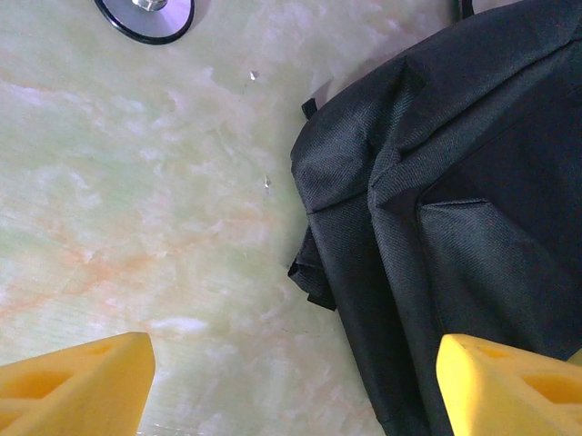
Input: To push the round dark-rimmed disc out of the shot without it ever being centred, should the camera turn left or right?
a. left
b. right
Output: b.
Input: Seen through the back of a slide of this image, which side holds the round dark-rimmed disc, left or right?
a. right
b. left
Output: a.
